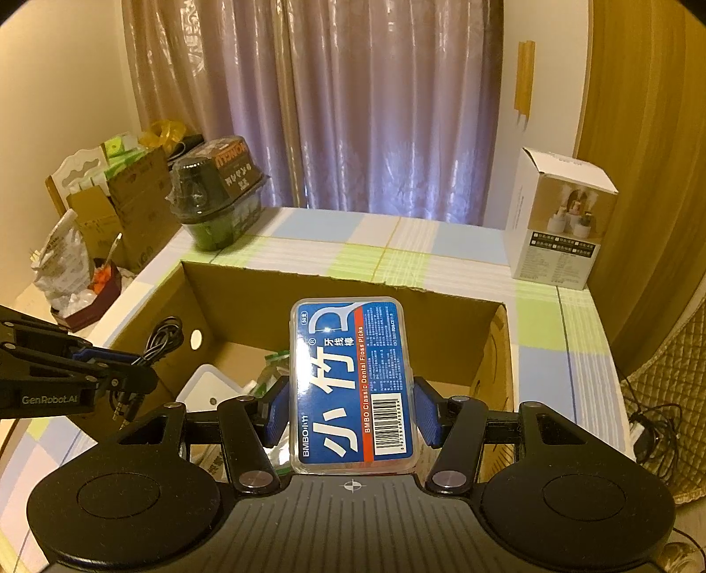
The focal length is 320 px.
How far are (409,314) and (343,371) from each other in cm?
17.1

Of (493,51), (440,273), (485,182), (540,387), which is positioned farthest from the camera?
(485,182)

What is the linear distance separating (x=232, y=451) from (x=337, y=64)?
1.356 metres

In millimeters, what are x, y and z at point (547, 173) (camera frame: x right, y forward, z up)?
(249, 343, 163)

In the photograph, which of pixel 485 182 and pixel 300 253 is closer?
pixel 300 253

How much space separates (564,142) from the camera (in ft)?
1.480

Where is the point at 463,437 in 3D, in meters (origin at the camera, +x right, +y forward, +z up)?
(0.027, 0.072, -0.034)

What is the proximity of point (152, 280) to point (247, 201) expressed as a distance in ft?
0.740

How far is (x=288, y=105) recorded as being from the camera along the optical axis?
1.167m

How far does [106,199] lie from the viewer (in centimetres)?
82.9

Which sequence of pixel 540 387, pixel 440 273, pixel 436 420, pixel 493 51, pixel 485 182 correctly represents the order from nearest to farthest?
pixel 436 420 < pixel 540 387 < pixel 440 273 < pixel 493 51 < pixel 485 182

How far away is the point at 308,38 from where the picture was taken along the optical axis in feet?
3.204

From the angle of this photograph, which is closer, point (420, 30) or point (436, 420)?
point (436, 420)

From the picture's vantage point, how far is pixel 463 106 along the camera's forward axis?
1.041 metres

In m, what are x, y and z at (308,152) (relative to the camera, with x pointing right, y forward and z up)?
(-0.197, 1.320, 0.645)

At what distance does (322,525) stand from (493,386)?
0.213m

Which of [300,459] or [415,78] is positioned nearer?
[300,459]

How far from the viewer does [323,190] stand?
4.744 feet

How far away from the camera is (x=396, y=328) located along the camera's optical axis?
0.446ft

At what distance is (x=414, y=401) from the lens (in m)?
0.118

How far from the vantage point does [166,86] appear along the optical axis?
1.205m

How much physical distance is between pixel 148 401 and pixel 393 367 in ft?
0.910

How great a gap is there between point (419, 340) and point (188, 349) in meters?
0.258
